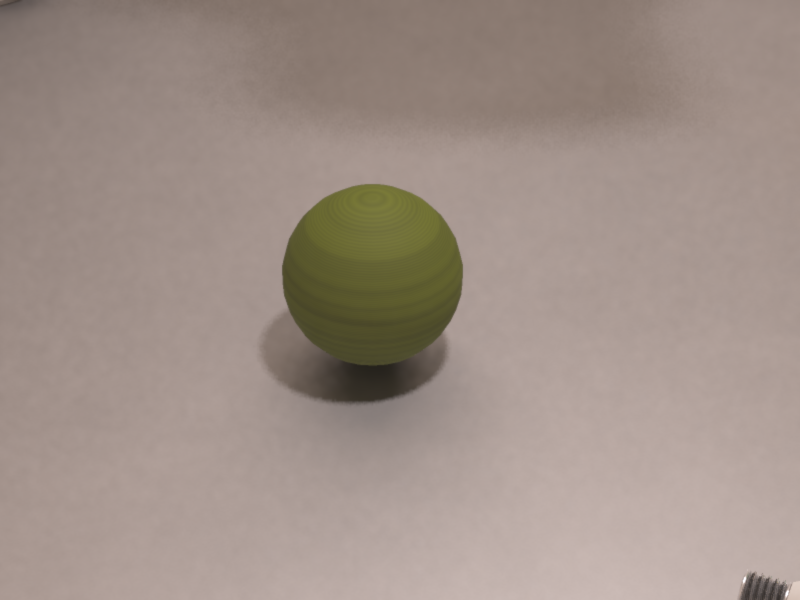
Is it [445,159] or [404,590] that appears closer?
[404,590]

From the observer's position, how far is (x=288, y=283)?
1.615ft

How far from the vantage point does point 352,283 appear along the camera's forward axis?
476mm

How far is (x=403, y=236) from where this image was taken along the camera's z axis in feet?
1.574

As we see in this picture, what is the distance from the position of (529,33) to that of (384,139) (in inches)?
4.45

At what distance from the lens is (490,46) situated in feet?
2.284

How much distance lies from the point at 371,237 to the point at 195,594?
118mm

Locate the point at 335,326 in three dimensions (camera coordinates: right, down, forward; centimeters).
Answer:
(-1.9, 0.8, 48.3)

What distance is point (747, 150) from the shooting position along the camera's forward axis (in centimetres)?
62.5

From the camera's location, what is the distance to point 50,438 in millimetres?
483

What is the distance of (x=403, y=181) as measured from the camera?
0.604 meters

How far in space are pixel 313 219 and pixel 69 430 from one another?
97mm

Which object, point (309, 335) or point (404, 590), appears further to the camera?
point (309, 335)

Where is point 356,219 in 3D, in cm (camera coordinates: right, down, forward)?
(-1.3, -2.4, 48.1)

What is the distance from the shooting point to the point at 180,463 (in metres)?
0.474

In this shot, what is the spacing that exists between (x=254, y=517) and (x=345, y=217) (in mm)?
94

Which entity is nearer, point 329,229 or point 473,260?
point 329,229

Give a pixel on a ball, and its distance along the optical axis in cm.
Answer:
[372,274], 47.5 cm
